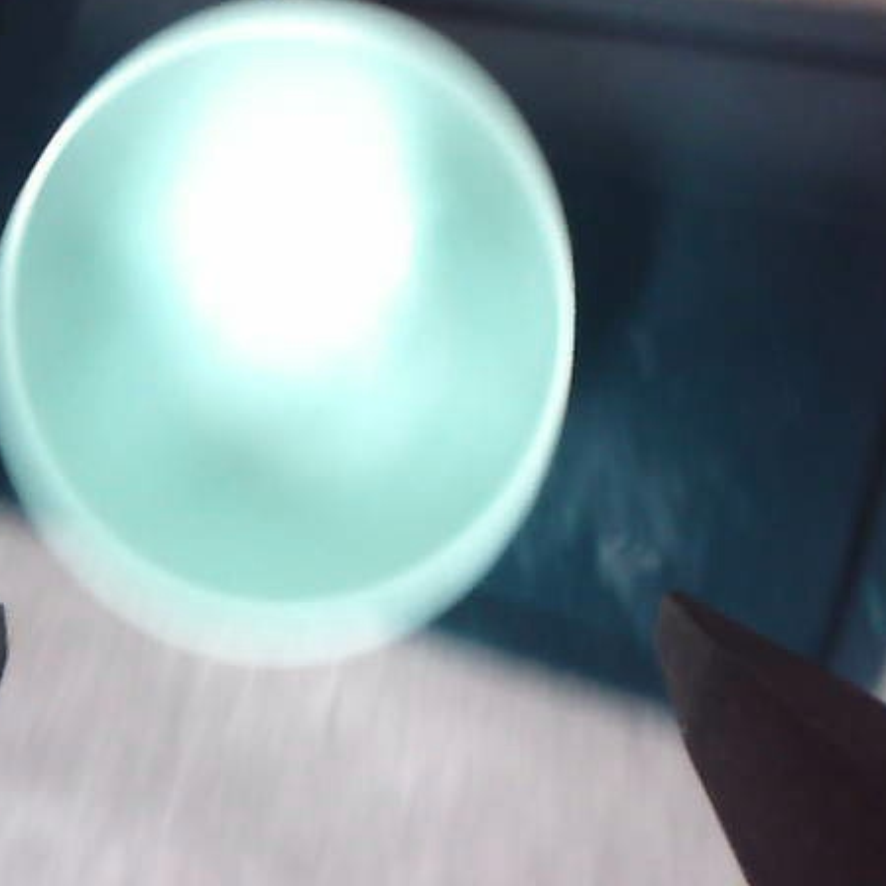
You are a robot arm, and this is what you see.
The in-plane displacement between the gripper axis and the dark tray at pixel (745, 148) amounts to 93 millimetres to the right and 55 millimetres up.
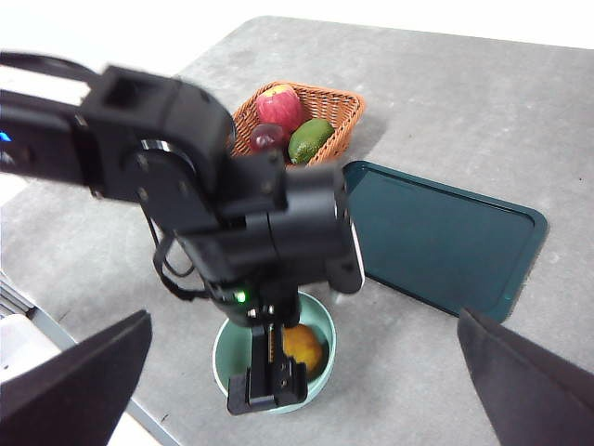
The in-plane displacement between the gripper axis and the bowl at pixel (232, 350) amounts to 72 millimetres to the left and 197 millimetres down.
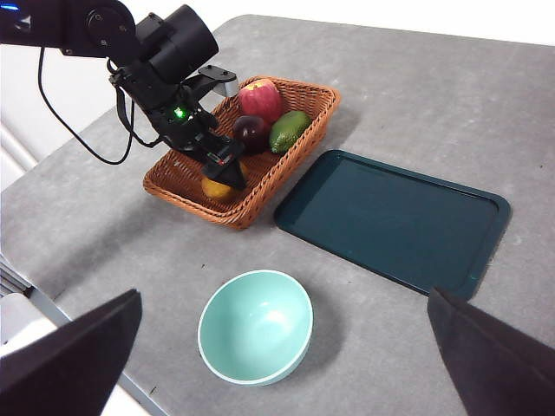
The in-plane displacement between the gripper axis and the bowl at pixel (255, 325) amounts to 33 millimetres to the left and 211 millimetres down.
